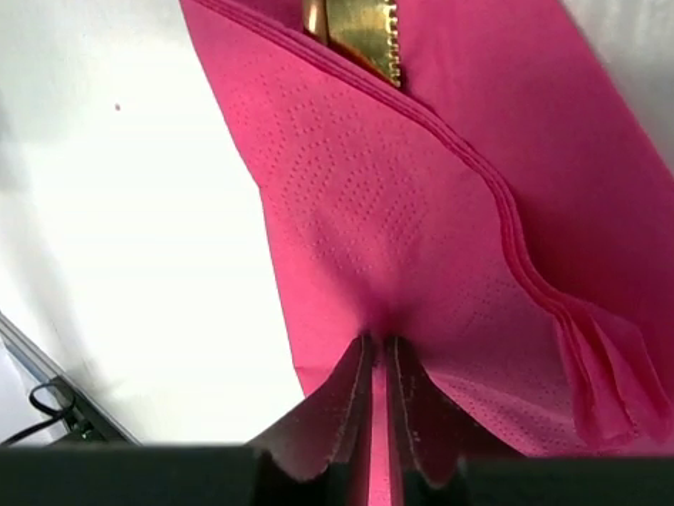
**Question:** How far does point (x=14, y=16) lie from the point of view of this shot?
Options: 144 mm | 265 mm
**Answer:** 265 mm

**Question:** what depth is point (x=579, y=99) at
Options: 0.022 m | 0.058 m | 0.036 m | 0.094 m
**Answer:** 0.094 m

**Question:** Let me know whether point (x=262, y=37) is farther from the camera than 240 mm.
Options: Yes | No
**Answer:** No

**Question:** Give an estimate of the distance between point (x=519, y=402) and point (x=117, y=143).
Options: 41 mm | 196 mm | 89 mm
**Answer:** 196 mm

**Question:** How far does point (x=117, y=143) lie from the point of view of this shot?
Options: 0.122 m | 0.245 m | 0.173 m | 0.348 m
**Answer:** 0.245 m

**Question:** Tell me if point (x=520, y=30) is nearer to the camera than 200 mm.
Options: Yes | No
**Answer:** Yes

